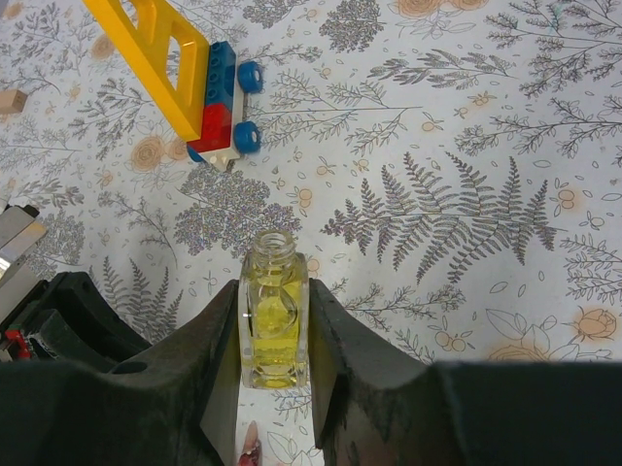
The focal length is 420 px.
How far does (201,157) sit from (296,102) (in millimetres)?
99

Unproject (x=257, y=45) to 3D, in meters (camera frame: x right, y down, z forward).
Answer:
(-0.054, -0.185, 0.412)

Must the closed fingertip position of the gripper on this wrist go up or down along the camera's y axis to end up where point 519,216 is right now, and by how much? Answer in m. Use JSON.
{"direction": "up", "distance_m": 0.031}

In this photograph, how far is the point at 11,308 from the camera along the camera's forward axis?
9.14 inches

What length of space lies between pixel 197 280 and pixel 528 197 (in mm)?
257

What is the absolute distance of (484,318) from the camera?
0.920 feet

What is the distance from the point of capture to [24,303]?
241mm

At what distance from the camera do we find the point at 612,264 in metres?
0.27

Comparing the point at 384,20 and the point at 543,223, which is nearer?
the point at 543,223

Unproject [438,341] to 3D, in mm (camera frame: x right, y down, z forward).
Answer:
(84, 72, 284)

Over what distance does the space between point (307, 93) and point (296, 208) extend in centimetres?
10.9

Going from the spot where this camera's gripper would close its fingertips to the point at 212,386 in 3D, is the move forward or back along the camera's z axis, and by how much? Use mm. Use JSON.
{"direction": "back", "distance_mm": 75}

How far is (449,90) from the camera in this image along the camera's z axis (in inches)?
13.28

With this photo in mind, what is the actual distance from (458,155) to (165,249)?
25.4cm

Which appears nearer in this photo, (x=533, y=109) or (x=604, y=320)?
(x=604, y=320)

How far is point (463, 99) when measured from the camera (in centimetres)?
33.2

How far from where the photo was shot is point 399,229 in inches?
12.39

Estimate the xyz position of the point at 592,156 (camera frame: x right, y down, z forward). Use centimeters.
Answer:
(18.6, -5.1, 29.3)

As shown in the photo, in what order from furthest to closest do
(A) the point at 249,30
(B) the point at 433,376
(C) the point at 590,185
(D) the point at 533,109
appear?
(A) the point at 249,30 > (D) the point at 533,109 > (C) the point at 590,185 > (B) the point at 433,376

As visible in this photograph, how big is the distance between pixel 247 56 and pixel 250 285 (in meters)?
0.34

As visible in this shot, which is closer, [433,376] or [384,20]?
[433,376]

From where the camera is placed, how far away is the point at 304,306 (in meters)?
0.13

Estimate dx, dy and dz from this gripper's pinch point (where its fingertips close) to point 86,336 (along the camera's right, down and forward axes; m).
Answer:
(-0.135, 0.048, 0.116)

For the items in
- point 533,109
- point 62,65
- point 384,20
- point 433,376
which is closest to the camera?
point 433,376

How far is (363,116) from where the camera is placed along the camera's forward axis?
13.87 inches

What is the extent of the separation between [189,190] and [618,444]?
37.9 cm

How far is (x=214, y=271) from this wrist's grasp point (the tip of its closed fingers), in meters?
0.21
